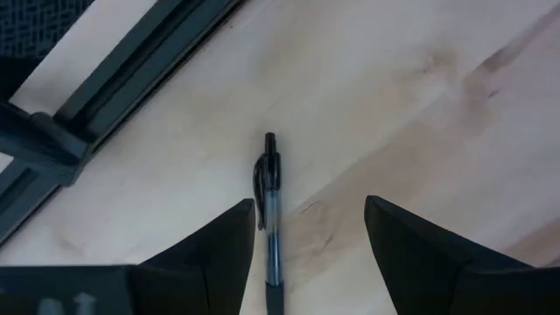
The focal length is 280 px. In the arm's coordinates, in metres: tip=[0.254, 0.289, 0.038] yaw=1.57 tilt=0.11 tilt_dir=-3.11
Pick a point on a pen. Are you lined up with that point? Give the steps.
Pen: at (269, 201)
Going straight down, the gripper lands at: (302, 176)
Offset right in the picture: about -0.019 m
Offset up in the picture: about -0.014 m
Picture right, in the arm's axes = (cos(yaw), sin(yaw)) = (cos(1.57), sin(1.57)) = (0.001, 1.000)
Picture up, in the arm's axes = (-sin(yaw), cos(yaw)) = (-1.000, 0.001)
Move = offset right * picture right + offset up * picture up = -0.019 * (0.001, 1.000) + (-0.014) * (-1.000, 0.001) = (0.014, -0.019) m
New position = tip + move = (0.254, 0.289) + (0.014, -0.019) = (0.268, 0.270) m
Length of the move = sqrt(0.014^2 + (-0.019)^2) = 0.024 m
Lined up (within 0.02 m)? 0.024 >= 0.02, so no
